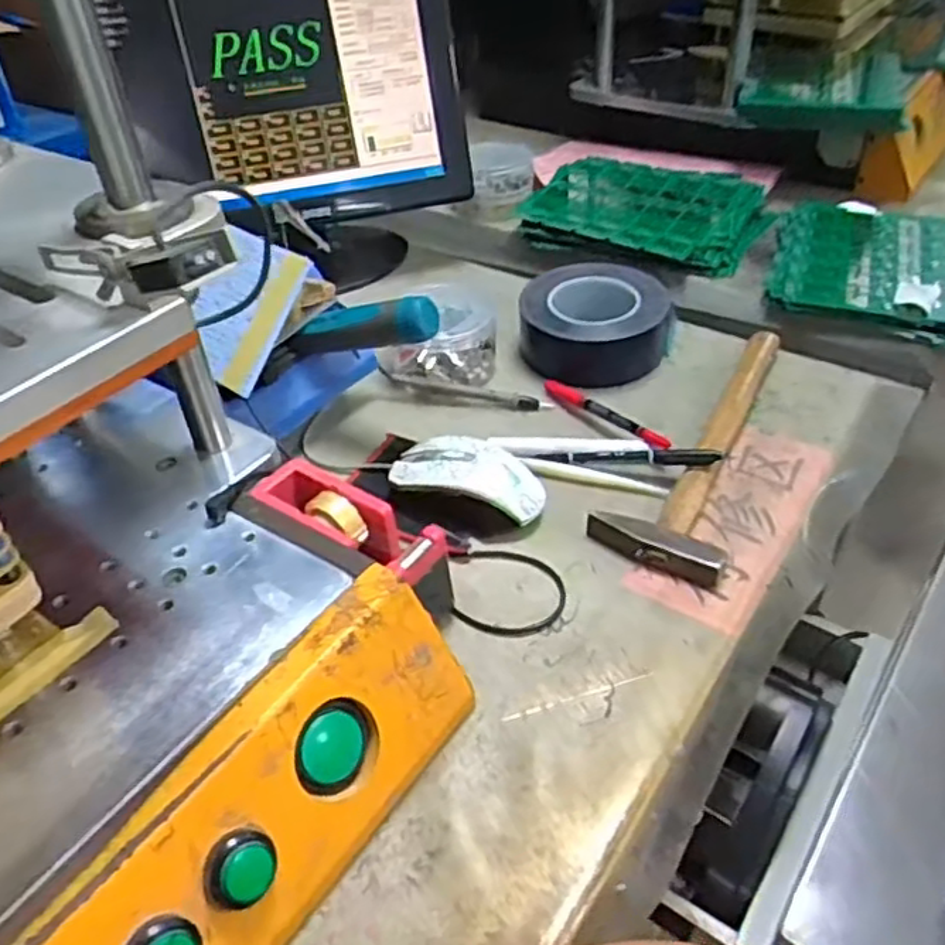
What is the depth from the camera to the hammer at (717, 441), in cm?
63.5
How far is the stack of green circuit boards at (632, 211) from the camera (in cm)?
95.1
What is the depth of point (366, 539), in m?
0.490
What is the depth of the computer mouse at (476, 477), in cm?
59.4
